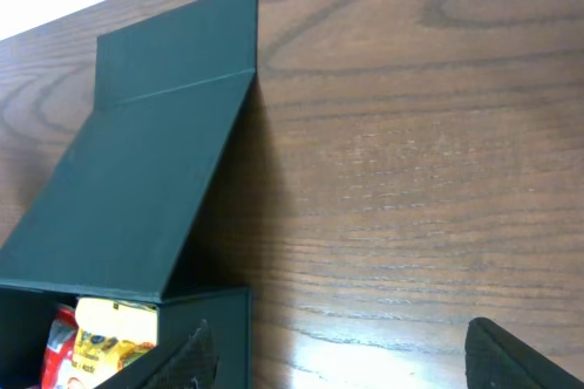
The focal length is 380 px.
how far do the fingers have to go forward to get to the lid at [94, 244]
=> 15.1 cm
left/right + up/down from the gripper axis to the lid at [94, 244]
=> left by 16.4 cm, then down by 5.7 cm
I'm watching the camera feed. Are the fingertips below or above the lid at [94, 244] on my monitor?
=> below
